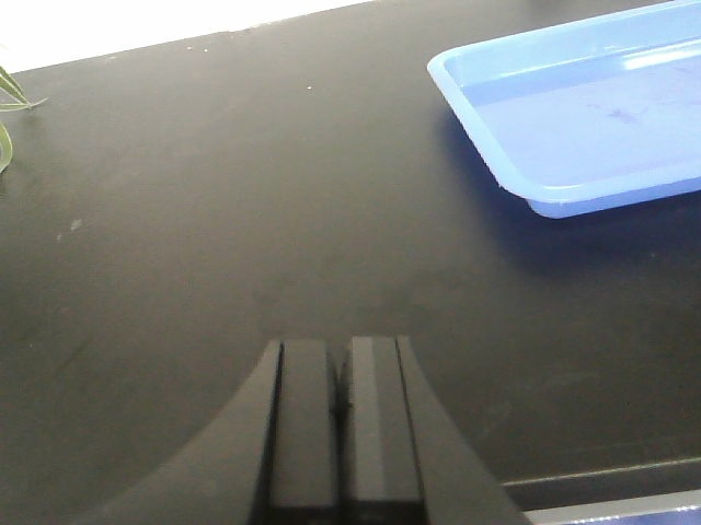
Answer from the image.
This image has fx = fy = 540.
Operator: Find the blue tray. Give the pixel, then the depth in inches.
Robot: column 569, row 120, 16.3 inches
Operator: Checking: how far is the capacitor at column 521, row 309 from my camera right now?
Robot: Not in this picture
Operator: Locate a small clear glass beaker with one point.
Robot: No small clear glass beaker visible
